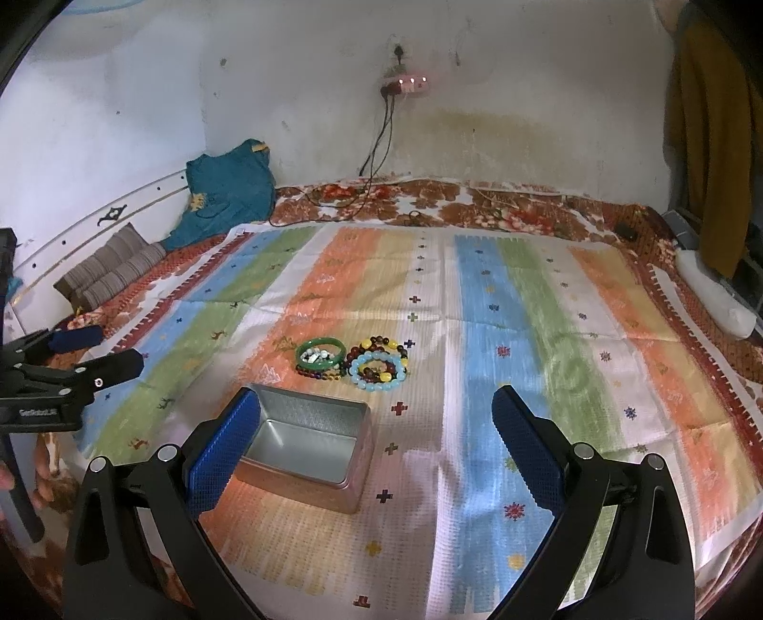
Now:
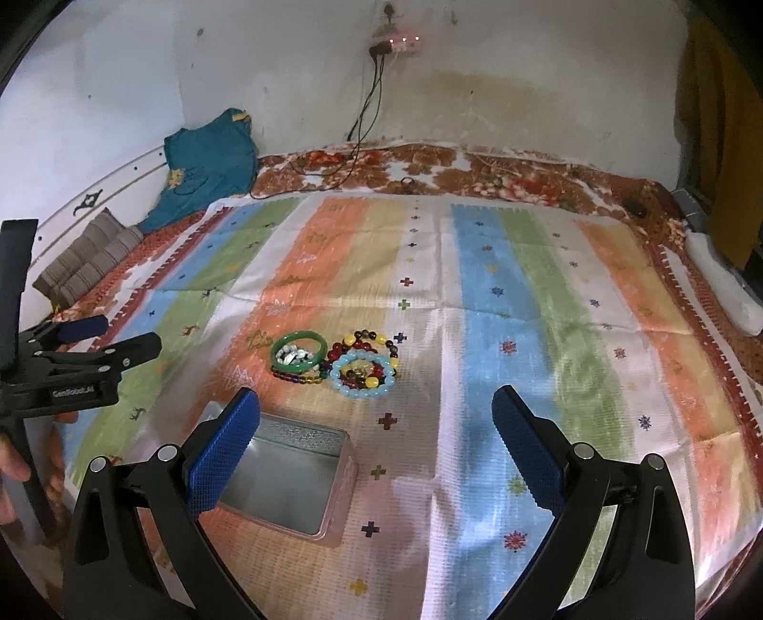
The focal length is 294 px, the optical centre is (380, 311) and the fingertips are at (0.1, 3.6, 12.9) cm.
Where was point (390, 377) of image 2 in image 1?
[402, 373]
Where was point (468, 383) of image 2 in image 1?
[468, 379]
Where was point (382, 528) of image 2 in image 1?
[395, 495]
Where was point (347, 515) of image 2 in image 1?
[363, 486]
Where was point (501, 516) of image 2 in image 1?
[501, 488]
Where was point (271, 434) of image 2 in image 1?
[295, 419]
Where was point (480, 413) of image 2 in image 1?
[479, 403]
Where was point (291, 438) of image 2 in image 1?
[316, 418]
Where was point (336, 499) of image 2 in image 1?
[354, 471]
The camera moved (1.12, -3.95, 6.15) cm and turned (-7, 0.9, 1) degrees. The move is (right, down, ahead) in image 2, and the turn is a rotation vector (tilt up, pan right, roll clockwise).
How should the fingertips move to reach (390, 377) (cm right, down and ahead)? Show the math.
In image 1: (402, 373)
Lens distortion: small
Corrected for the turn = (402, 373) rotated by (7, -0.9, -1) degrees = (398, 336)
Disparity in y = 336 - 377 = -41 px
Pixels from centre = 336 - 311 = 25 px
Depth = (focal length * move down - pixels from centre * move ahead) / disparity = (294 * (-3.95) - 25 * 6.15) / (-41) = (-1161.3 - 153.75) / (-41) = -1315.05 / (-41) = 32.1 cm
Right of the camera = (x - centre x) * depth / focal length = (390 - 380) * 32.1 / 294 = 1.1 cm
Down from the camera = (y - centre y) * depth / focal length = (377 - 311) * 32.1 / 294 = 7.2 cm
Offset = (right, down, depth) - fingertips = (1.1, 7.2, 32.1) - (0.1, 3.6, 12.9) = (1.0, 3.6, 19.2) cm
Is that point where the fingertips would close? no
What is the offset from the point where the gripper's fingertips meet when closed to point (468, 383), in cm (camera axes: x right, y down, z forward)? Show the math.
In image 1: (468, 379)
Lens distortion: small
Corrected for the turn = (468, 379) rotated by (7, -0.9, -1) degrees = (462, 340)
Disparity in y = 340 - 383 = -43 px
Pixels from centre = 340 - 311 = 29 px
Depth = (focal length * move down - pixels from centre * move ahead) / disparity = (294 * (-3.95) - 29 * 6.15) / (-43) = (-1161.3 - 178.35) / (-43) = -1339.65 / (-43) = 31.2 cm
Right of the camera: about 9.8 cm
Down from the camera: about 8.0 cm
Offset = (right, down, depth) - fingertips = (9.8, 8.0, 31.2) - (0.1, 3.6, 12.9) = (9.7, 4.4, 18.3) cm
Is that point where the fingertips would close? no
